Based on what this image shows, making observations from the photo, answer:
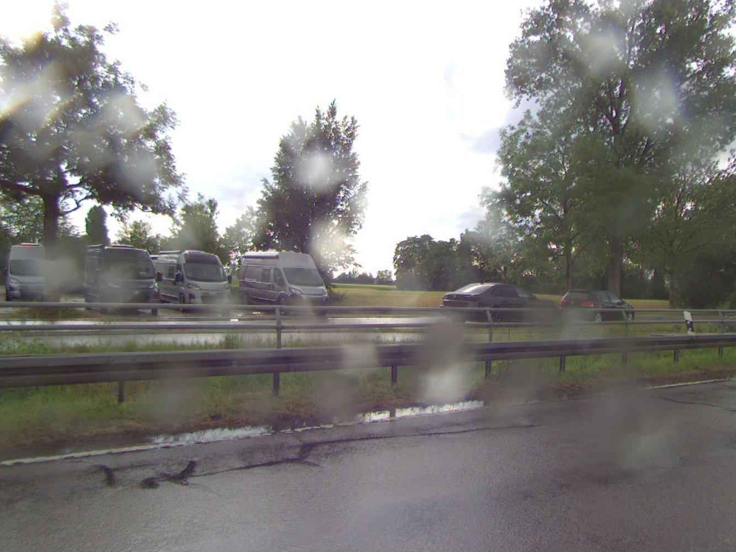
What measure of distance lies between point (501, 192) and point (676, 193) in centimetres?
1766

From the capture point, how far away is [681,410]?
23.8 feet

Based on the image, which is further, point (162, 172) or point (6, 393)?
point (162, 172)

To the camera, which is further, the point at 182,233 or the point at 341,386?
the point at 182,233

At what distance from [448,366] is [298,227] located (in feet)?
88.1

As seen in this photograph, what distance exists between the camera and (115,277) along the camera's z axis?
64.8 ft

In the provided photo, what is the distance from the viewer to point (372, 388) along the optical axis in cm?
791

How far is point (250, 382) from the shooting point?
8181 millimetres

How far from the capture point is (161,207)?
814 inches

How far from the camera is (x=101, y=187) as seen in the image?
18069mm

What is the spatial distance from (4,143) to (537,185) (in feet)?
91.2

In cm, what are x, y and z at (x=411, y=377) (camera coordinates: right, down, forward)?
(73, 166, 923)

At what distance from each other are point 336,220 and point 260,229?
22.2 feet

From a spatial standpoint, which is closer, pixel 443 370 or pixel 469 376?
pixel 469 376

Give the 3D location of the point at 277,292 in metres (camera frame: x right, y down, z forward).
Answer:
(-3.87, 0.71, 23.36)

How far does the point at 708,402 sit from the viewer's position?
782 cm

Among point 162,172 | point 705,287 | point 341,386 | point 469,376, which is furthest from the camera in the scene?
point 705,287

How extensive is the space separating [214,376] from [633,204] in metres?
38.0

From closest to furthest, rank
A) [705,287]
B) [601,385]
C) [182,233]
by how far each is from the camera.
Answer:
[601,385]
[182,233]
[705,287]

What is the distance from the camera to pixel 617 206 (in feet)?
106

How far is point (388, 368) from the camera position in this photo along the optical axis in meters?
8.65

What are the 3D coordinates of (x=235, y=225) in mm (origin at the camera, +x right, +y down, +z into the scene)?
(-10920, -4004, 44900)

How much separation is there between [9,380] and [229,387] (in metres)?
2.92
